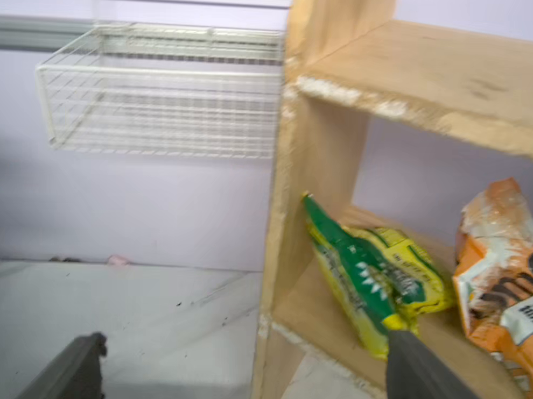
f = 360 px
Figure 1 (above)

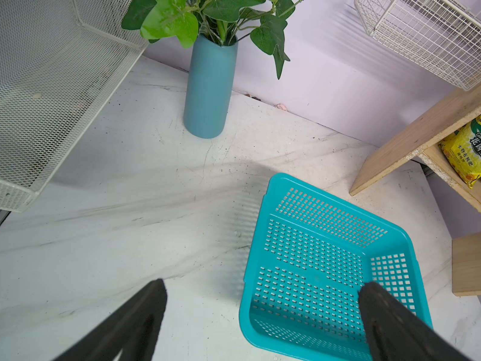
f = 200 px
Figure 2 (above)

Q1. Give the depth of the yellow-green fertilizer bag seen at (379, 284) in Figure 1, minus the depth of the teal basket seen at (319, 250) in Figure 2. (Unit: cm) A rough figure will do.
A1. -24 centimetres.

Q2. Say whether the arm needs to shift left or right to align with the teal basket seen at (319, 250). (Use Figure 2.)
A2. Right.

